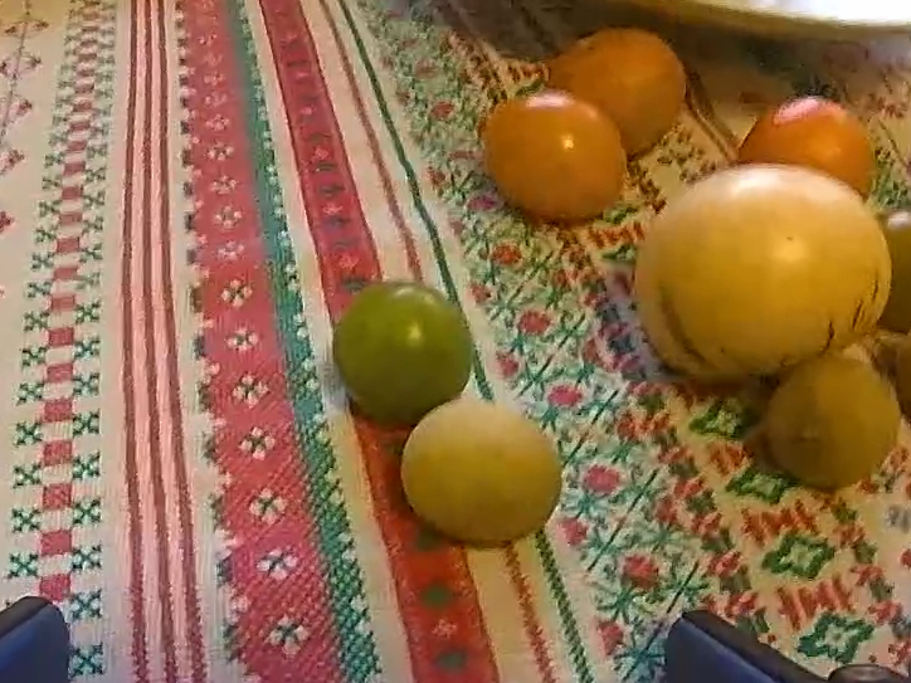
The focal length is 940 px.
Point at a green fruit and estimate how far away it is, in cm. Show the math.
Position in the image: (398, 345)
Opposite edges: (344, 384), (458, 312)
Span in the image = sqrt((458 - 344)^2 + (384 - 312)^2) = 135 px
Actual span ≈ 2.6 cm
Depth = focal length * actual span / span in the image = 940 * 2.6 / 135 = 18.1 cm
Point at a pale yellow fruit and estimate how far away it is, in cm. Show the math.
Position in the image: (482, 476)
Opposite edges: (408, 436), (553, 509)
Span in the image = sqrt((553 - 408)^2 + (509 - 436)^2) = 162 px
Actual span ≈ 2.9 cm
Depth = focal length * actual span / span in the image = 940 * 2.9 / 162 = 16.8 cm
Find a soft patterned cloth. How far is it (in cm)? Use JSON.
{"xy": [175, 101], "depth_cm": 27.5}
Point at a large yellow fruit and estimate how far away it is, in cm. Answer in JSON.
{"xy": [761, 271], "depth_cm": 16.4}
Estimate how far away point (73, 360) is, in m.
0.205
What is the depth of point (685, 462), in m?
0.182
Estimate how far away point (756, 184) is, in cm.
17.2
